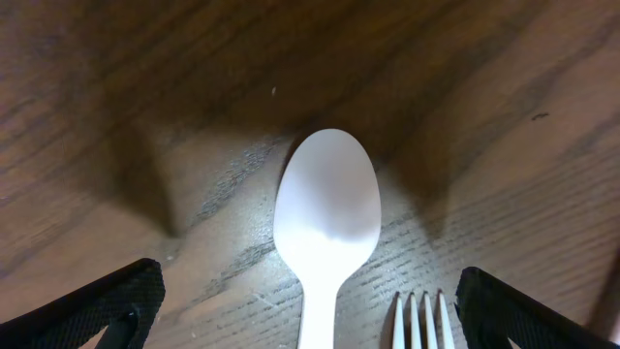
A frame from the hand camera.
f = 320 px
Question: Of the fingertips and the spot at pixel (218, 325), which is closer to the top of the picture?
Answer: The fingertips.

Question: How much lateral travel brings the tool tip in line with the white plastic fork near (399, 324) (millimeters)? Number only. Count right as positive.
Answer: 35

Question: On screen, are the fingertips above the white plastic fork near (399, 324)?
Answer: Yes.

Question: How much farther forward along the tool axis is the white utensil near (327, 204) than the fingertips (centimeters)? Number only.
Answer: 1.2

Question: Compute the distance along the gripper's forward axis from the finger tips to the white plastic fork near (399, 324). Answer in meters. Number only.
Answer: 0.012

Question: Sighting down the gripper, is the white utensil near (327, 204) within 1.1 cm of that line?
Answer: No.

